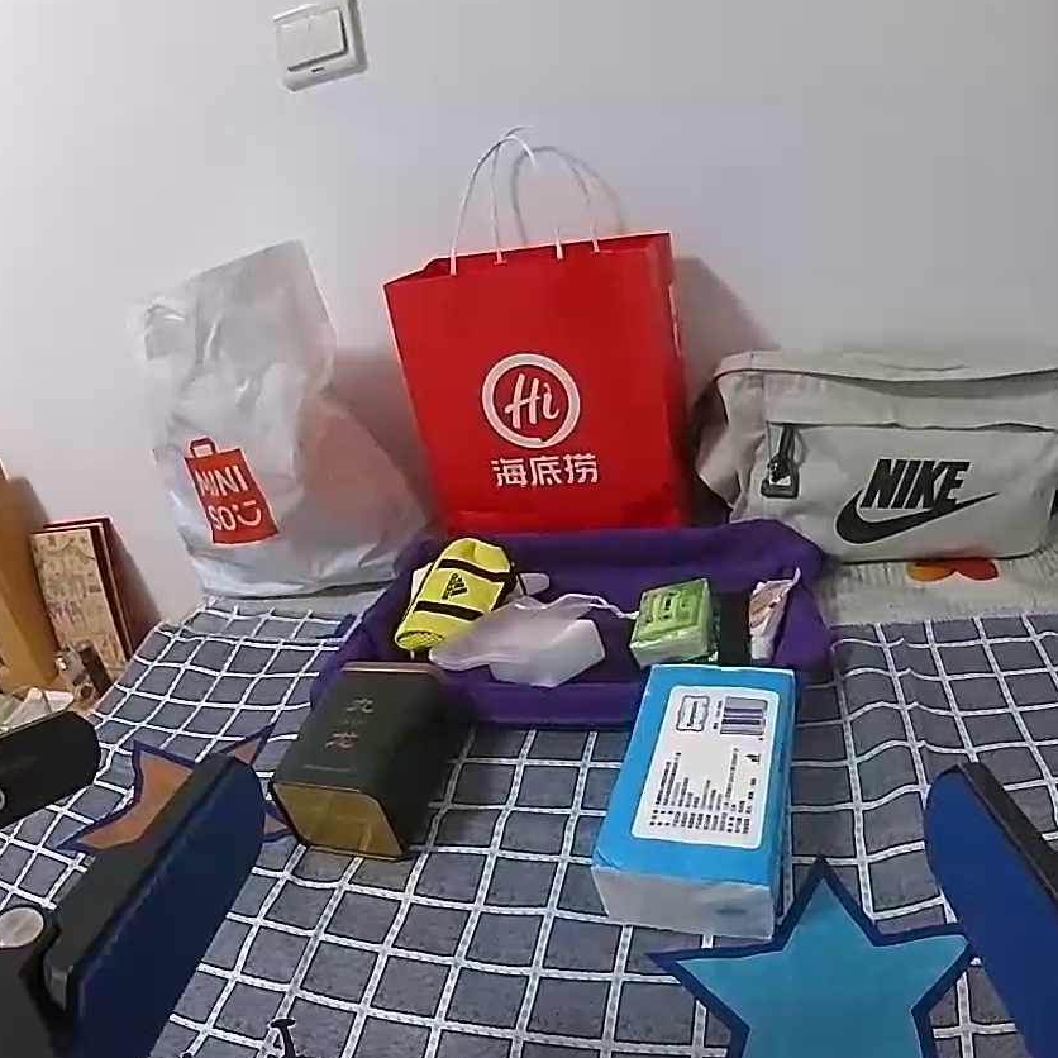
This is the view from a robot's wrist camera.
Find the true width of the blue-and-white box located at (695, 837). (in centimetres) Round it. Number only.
9
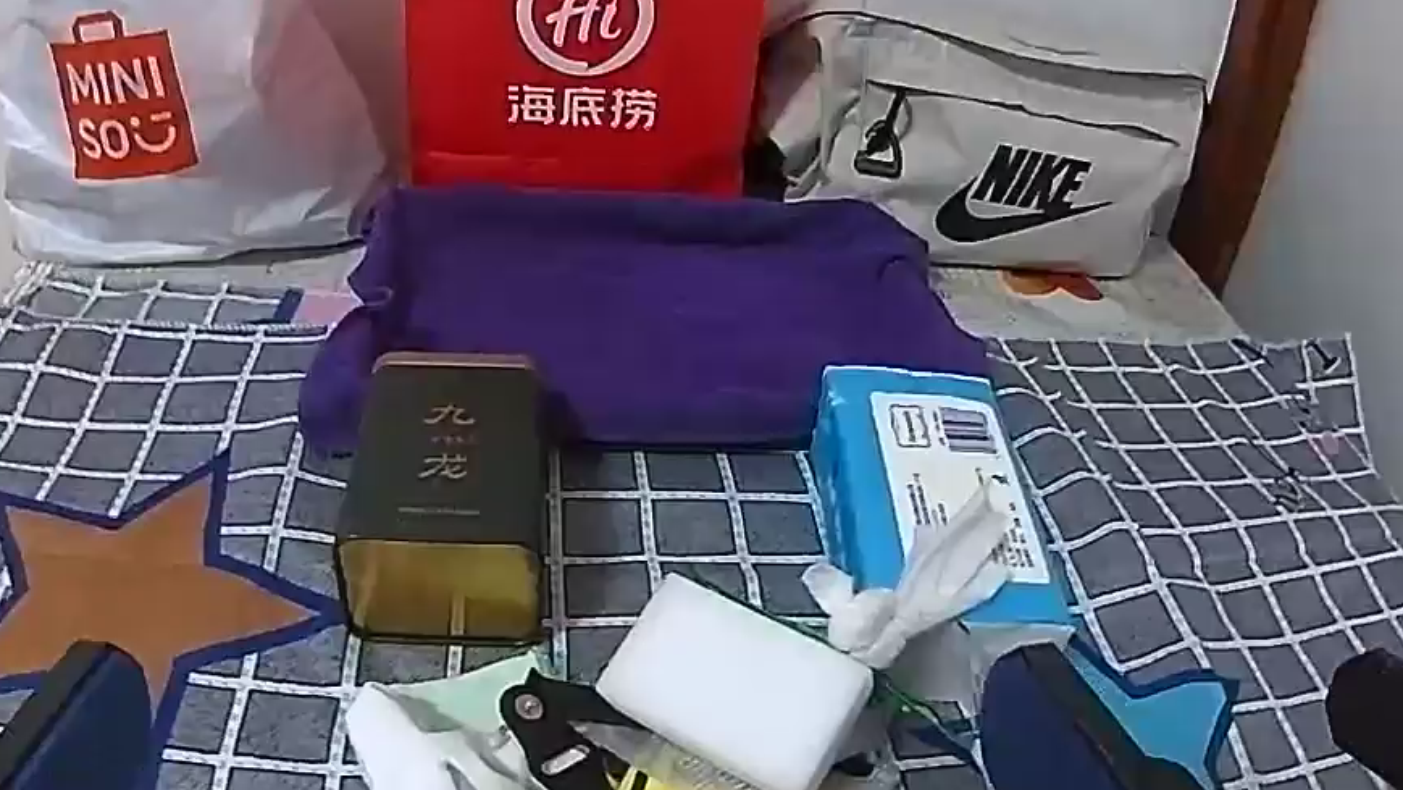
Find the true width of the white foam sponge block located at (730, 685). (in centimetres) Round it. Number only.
5
